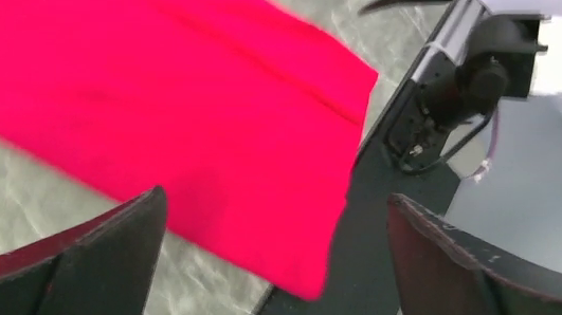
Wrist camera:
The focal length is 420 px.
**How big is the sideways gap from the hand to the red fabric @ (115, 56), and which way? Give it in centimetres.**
That's 14.5 cm to the left.

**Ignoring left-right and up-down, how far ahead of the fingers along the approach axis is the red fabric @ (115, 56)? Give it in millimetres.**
200 mm along the approach axis.

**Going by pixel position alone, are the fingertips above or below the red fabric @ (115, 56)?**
The fingertips appear below the red fabric @ (115, 56) in the camera image.

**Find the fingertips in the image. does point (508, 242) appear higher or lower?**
Point (508, 242) is lower in the image.

